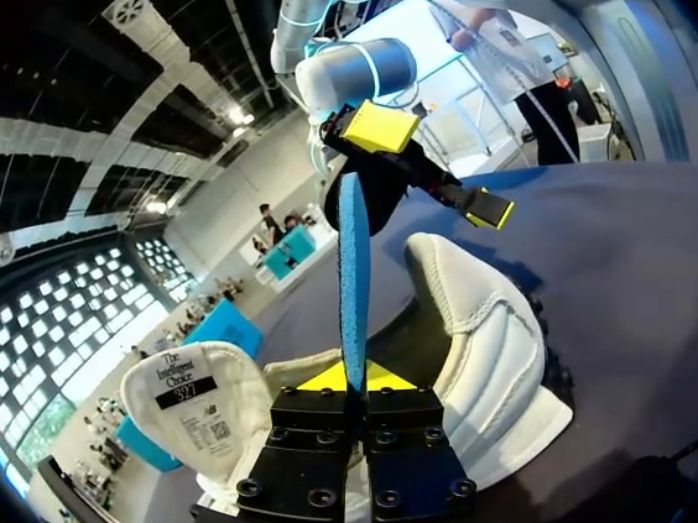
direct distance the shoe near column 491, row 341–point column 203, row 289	782 cm
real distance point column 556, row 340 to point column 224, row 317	61 cm
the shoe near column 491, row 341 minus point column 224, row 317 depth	-47 cm
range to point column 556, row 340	13 cm
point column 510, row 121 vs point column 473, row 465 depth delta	243 cm
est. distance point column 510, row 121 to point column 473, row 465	365 cm
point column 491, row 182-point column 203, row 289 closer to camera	Point column 491, row 182
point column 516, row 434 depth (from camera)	8 cm
